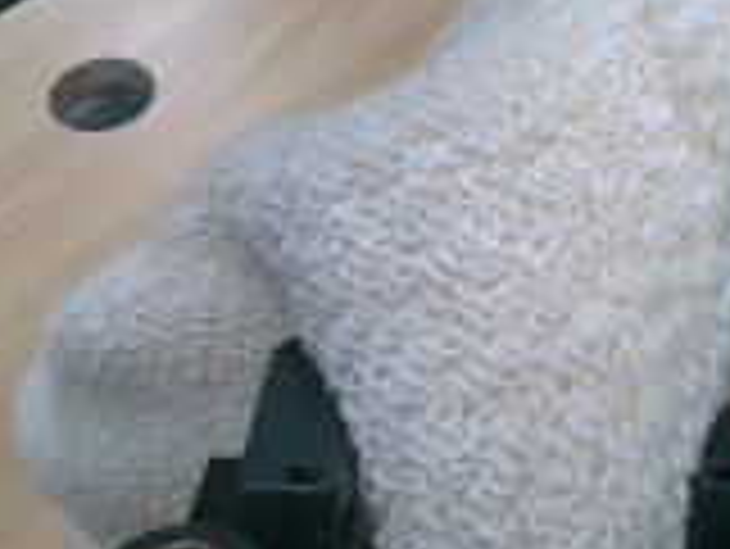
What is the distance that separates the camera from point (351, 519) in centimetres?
8.1

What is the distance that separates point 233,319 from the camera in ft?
0.379

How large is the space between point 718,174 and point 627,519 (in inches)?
1.23

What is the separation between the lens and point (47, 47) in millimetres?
485

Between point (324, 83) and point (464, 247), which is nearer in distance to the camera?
point (464, 247)

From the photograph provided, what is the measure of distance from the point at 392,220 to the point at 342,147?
10 mm

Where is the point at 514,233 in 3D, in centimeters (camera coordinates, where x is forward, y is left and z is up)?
(8.6, -1.3, 0.3)

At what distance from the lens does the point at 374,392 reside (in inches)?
3.40

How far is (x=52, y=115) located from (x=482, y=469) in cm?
41.6

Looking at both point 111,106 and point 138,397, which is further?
point 111,106

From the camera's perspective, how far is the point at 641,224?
3.34 inches

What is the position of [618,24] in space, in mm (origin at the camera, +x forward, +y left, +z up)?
(93, -23, 23)

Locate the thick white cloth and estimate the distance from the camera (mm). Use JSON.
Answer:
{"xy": [591, 328], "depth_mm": 82}

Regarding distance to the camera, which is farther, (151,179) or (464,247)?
(151,179)

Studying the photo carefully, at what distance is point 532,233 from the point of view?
8.6 cm

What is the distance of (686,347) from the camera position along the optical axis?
82 millimetres

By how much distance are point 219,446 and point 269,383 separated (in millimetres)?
40

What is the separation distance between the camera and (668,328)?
82 mm
